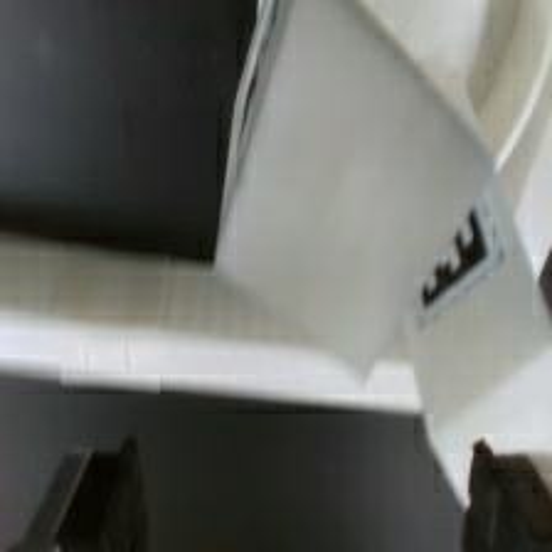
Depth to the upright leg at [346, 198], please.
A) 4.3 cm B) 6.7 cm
B) 6.7 cm
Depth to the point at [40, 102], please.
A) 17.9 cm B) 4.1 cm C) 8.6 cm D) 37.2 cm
A) 17.9 cm
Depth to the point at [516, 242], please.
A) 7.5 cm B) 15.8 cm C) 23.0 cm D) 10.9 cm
D) 10.9 cm
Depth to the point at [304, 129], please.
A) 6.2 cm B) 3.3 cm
A) 6.2 cm
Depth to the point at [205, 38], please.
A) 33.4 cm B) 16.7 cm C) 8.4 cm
B) 16.7 cm
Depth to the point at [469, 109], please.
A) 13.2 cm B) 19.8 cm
A) 13.2 cm
